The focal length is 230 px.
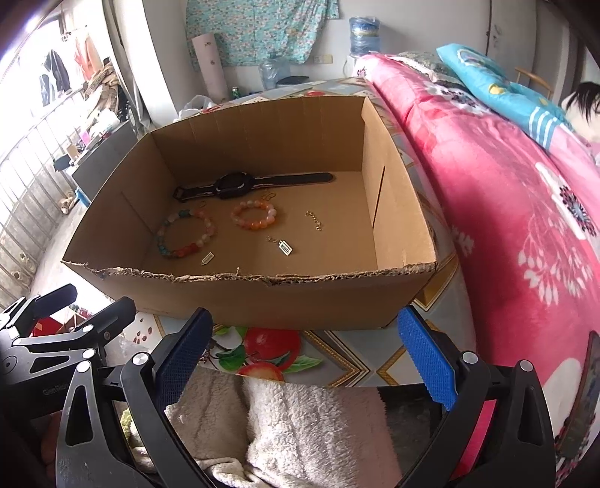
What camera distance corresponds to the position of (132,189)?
219 mm

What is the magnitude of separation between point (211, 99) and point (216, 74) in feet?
0.801

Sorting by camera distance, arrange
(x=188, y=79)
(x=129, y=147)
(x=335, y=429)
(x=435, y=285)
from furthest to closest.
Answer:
(x=188, y=79) → (x=129, y=147) → (x=435, y=285) → (x=335, y=429)

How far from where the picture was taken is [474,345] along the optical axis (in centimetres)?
16.7

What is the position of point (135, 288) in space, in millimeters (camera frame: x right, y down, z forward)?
(-126, 31, 134)

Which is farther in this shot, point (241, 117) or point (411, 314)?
point (241, 117)

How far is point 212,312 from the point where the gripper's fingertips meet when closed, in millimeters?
76

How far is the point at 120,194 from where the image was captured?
19.7 centimetres

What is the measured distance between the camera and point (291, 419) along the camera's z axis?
0.163 meters

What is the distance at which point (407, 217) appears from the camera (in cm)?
12.9

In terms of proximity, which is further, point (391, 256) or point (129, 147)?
point (129, 147)

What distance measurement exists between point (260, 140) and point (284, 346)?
23.8cm

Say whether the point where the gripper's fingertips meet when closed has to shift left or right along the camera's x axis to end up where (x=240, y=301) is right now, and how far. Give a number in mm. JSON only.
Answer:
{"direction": "left", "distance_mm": 39}

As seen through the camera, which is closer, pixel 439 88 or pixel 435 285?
pixel 435 285

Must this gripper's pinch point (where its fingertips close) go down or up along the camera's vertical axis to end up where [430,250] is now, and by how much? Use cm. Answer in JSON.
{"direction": "up", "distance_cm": 3.5}

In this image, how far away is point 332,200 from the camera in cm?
26.7

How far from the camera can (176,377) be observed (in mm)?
65

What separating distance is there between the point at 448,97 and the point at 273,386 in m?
0.638

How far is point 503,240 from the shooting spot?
0.187 metres

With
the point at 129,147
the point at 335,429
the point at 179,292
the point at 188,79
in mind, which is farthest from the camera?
the point at 188,79

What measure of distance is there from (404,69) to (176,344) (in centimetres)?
80.7

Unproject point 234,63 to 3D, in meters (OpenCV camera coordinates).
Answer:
(-0.642, -1.634, 1.497)

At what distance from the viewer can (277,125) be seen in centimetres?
25.0

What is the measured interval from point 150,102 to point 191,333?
6.770ft

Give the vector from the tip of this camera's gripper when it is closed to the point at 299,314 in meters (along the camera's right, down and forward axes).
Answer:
(-0.005, 0.008, 0.015)

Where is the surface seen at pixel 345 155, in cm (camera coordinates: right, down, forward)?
(5.1, -11.7, 27.8)

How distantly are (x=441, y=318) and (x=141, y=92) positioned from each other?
216.8cm
